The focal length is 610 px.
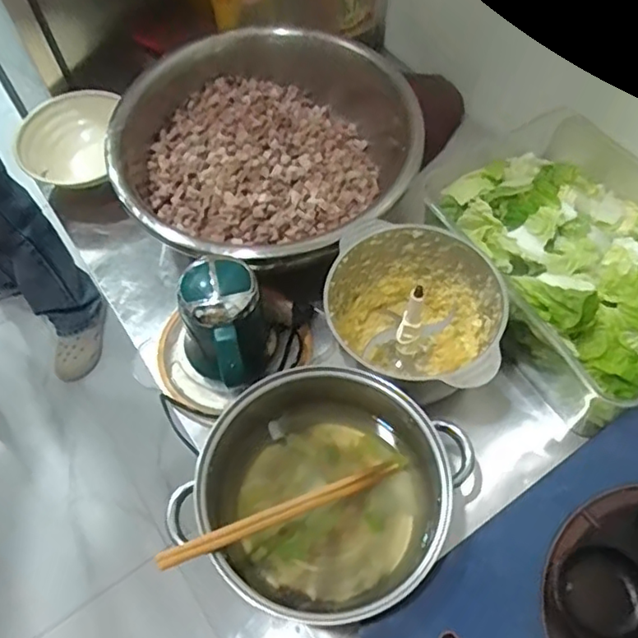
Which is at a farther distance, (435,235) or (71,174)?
(71,174)

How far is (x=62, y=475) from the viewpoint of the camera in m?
1.603

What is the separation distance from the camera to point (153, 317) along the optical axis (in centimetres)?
78.7

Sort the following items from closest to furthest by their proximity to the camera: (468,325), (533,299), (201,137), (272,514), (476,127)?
(272,514) → (533,299) → (468,325) → (201,137) → (476,127)

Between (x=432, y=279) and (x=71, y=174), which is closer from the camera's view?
(x=432, y=279)

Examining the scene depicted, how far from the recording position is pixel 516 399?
0.722 m

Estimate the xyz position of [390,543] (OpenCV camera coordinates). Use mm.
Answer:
(73, 229, 621)

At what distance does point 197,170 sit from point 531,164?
428 mm

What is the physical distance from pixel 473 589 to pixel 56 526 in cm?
133.5

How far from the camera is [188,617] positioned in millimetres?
1313

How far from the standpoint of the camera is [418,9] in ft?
3.137

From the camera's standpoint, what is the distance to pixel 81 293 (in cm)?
154.1

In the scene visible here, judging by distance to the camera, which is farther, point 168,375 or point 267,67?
point 267,67

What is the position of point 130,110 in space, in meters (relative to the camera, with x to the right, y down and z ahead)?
(-0.243, -0.268, 0.784)

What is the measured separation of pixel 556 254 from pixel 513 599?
14.06 inches

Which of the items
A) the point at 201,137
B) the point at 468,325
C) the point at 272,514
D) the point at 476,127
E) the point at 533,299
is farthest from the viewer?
the point at 476,127

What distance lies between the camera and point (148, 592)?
1.336m

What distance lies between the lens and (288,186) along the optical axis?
779mm

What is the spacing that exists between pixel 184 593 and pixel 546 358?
3.341 feet

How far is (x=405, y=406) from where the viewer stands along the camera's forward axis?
1.980 ft

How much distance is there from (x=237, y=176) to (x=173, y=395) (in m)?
0.288

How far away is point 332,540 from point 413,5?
31.62 inches

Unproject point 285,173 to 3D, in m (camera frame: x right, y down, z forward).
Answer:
(-0.043, -0.186, 0.778)
